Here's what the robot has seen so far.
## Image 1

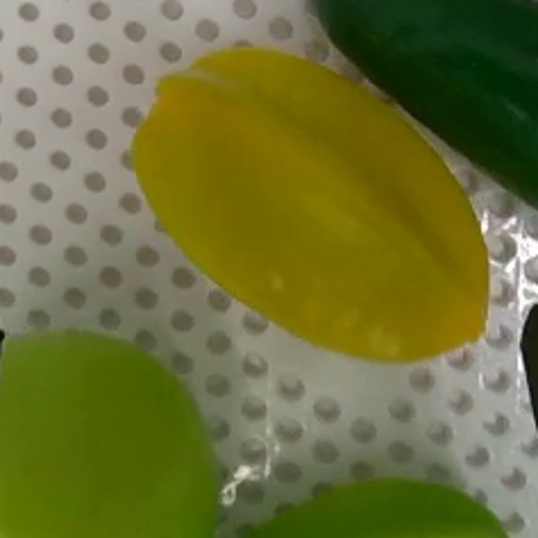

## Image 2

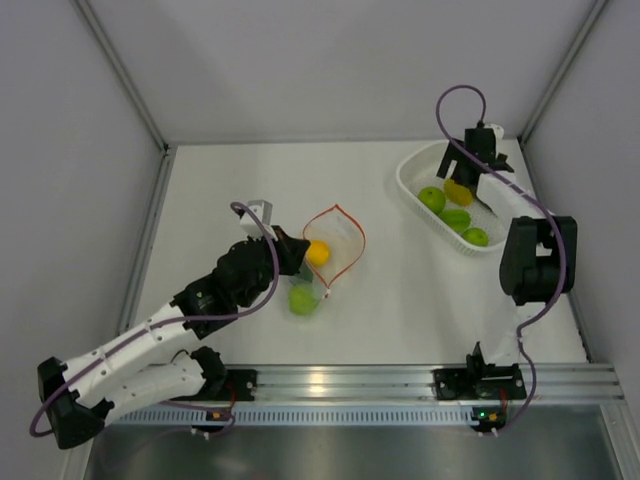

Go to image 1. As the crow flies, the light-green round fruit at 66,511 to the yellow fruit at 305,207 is 81 mm.
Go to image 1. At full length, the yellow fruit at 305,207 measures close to 90 mm.
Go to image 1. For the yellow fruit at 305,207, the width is 58 mm.
